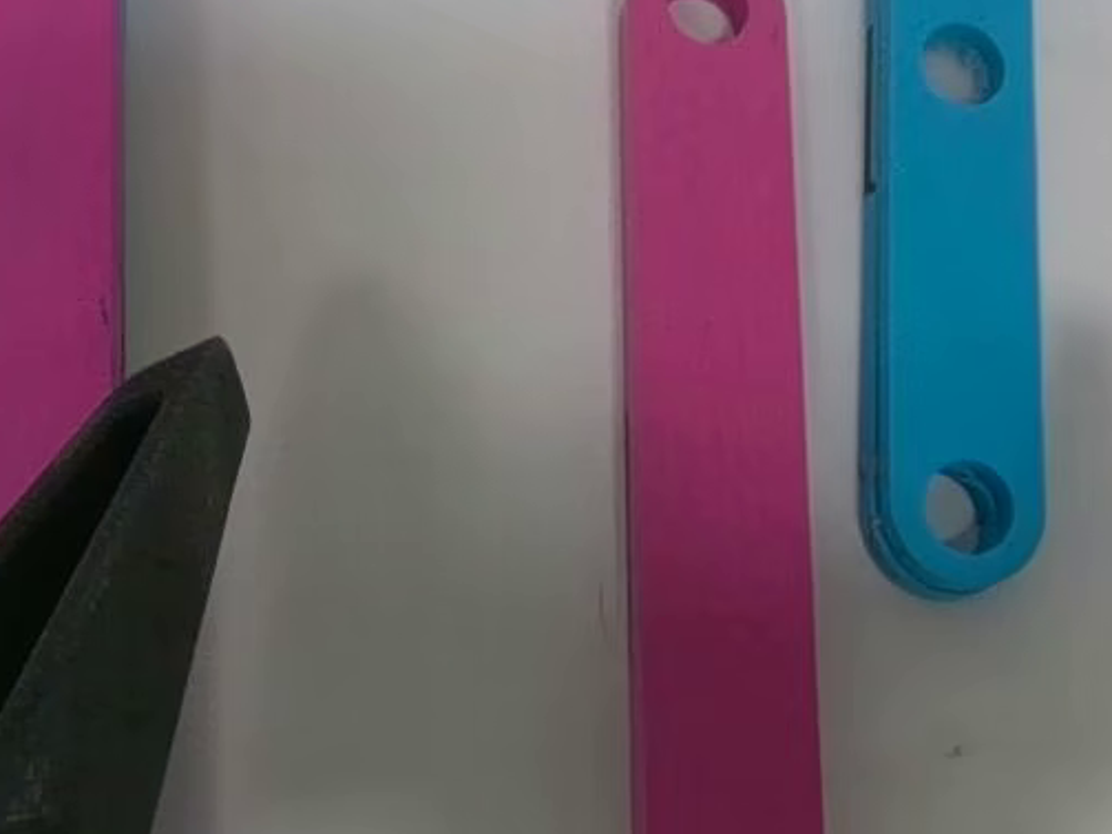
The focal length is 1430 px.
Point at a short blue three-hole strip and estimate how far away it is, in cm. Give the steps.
Pixel: (953, 147)
Edge pixels: (865, 130), (1035, 130)
Span in pixels = 1035 − 865 = 170 px
Actual span ≈ 2.0 cm
Depth = focal length × actual span ÷ span in pixels = 1430 × 2.0 ÷ 170 = 16.8 cm
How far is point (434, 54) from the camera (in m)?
0.15
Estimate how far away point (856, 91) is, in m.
0.17
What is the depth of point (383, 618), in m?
0.14
